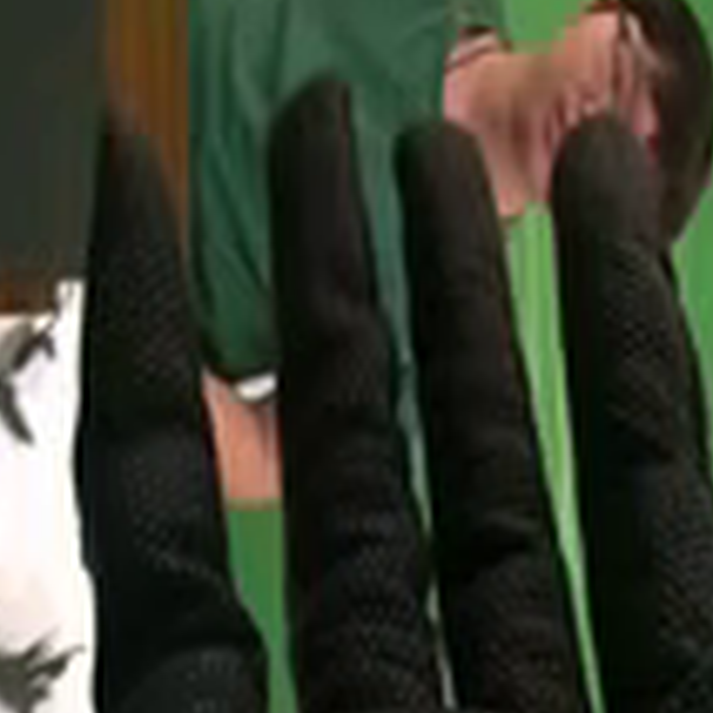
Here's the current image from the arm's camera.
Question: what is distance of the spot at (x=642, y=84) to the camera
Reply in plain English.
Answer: From where the picture was taken, the spot at (x=642, y=84) is about 783 mm away.

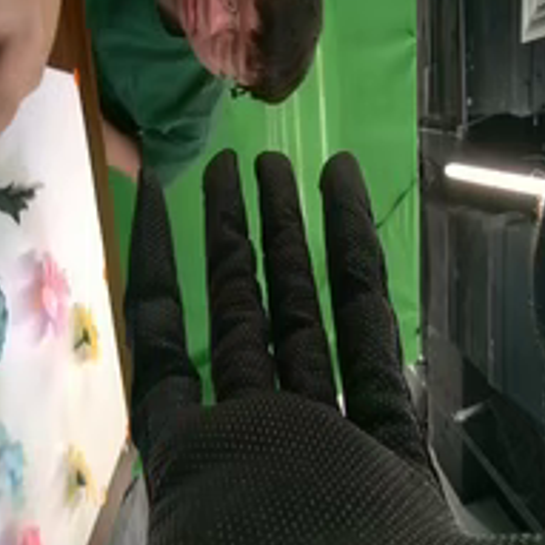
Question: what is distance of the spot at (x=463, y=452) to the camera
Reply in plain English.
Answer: From where the picture was taken, the spot at (x=463, y=452) is about 2683 mm away.

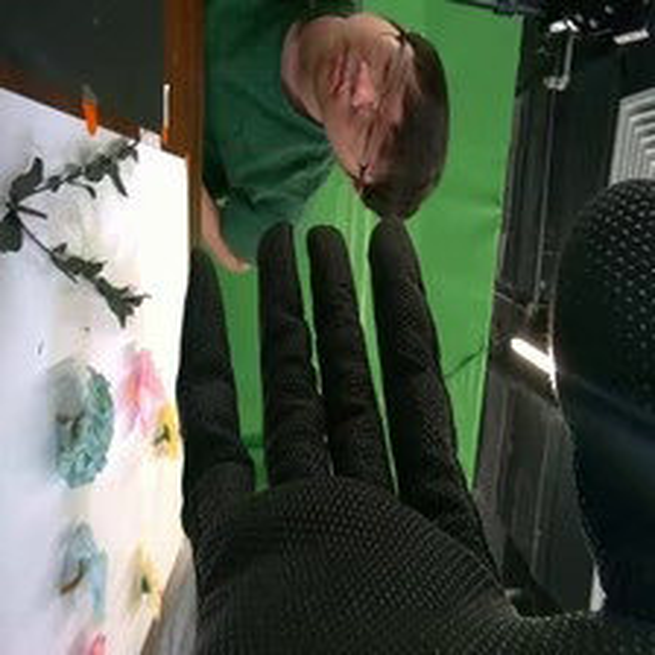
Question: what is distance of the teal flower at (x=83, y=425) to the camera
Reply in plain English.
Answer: From where the picture was taken, the teal flower at (x=83, y=425) is about 216 mm away.

